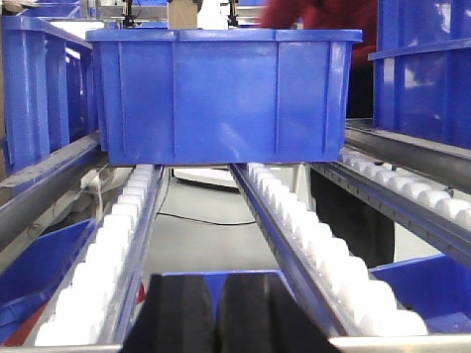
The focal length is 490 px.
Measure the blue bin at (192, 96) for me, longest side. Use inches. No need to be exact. 13
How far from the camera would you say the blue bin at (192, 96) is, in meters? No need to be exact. 0.64
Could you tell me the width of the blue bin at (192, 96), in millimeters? 176
